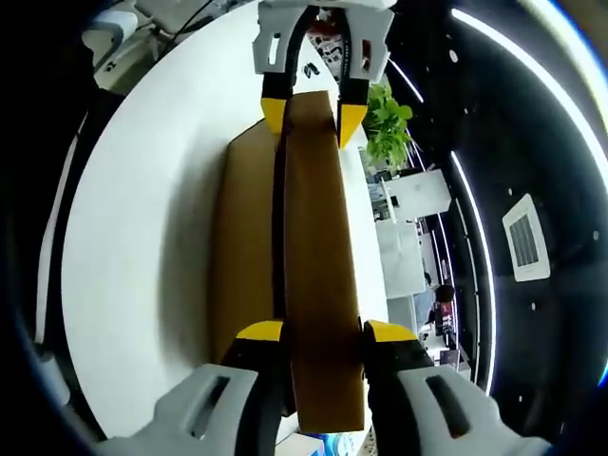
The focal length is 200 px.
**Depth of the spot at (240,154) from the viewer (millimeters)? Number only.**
216

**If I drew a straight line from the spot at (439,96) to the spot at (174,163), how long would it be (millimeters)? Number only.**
4607

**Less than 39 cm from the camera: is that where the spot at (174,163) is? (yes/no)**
yes

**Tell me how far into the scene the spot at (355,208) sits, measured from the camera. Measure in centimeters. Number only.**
78.7

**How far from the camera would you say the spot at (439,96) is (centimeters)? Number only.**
282.8

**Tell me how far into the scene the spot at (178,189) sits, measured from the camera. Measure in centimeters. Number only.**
16.2

